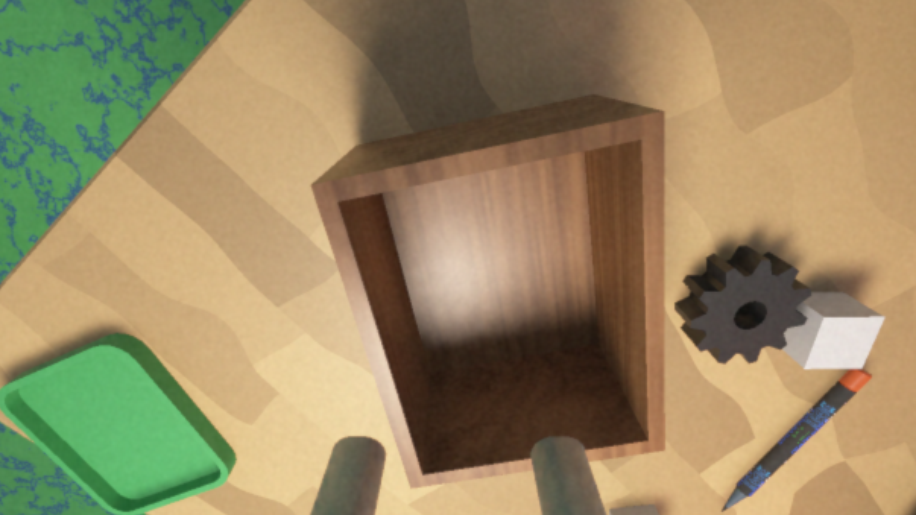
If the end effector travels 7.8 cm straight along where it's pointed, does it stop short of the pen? yes
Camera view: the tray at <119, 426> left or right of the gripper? left
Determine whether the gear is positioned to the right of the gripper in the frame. yes
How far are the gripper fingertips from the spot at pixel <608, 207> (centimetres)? about 11.6 cm
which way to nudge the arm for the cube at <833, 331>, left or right right
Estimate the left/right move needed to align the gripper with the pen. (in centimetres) 19.1 cm to the right
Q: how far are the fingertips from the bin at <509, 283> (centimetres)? about 13.0 cm
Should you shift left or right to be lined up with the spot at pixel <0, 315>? left
